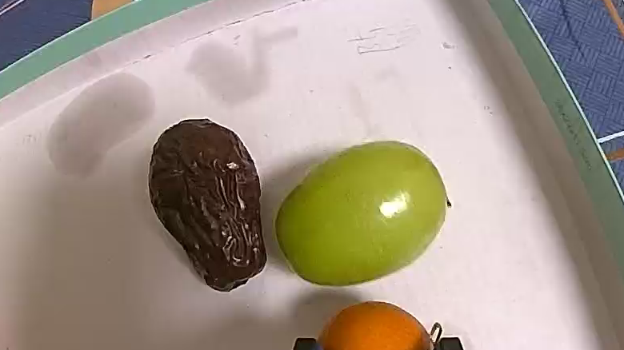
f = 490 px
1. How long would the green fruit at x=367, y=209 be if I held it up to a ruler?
About 2.0 inches
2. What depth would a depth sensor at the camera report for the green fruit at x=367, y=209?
About 5.1 inches
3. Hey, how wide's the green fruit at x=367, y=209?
About 1.4 inches
